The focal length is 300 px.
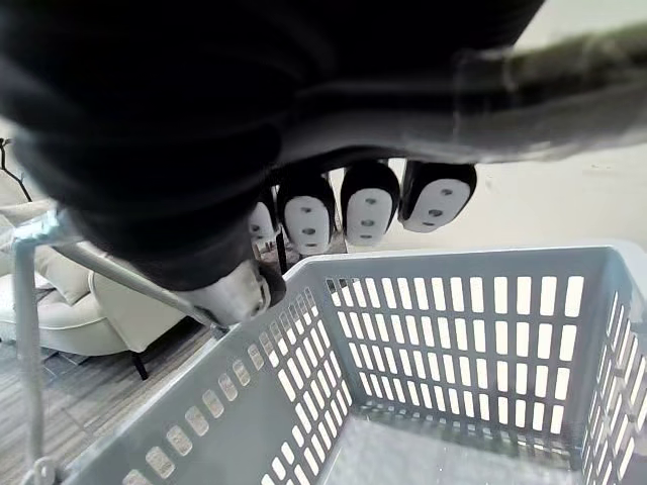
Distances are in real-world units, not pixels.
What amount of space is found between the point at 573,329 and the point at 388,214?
0.199m

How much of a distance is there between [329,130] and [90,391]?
5.799 feet

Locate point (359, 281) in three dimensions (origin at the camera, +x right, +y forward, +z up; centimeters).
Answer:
(4.1, 28.7, -2.6)

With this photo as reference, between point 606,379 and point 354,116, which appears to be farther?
point 606,379

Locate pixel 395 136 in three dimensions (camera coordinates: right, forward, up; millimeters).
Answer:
(18, 68, 26)

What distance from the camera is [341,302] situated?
31.0 cm

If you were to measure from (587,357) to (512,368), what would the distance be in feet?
0.179

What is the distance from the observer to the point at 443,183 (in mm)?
94

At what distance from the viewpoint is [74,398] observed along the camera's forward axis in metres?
1.345

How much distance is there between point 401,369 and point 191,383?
20.5 cm

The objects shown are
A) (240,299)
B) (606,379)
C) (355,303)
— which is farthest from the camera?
(355,303)

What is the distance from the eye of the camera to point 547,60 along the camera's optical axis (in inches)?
2.41

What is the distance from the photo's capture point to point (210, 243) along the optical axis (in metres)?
0.067

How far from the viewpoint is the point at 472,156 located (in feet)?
0.229

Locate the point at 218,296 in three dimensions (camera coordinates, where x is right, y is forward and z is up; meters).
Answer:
(-0.027, 0.086, -0.012)

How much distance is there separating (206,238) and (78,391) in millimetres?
1796

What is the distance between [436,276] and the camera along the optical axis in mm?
246

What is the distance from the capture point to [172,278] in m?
0.072

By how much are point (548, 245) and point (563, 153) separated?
0.165 meters

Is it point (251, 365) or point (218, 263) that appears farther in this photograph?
point (251, 365)

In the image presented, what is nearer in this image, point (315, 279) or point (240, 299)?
point (240, 299)

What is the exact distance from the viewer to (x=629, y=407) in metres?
0.146

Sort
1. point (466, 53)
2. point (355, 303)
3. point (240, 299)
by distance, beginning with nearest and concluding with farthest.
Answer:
point (466, 53) → point (240, 299) → point (355, 303)
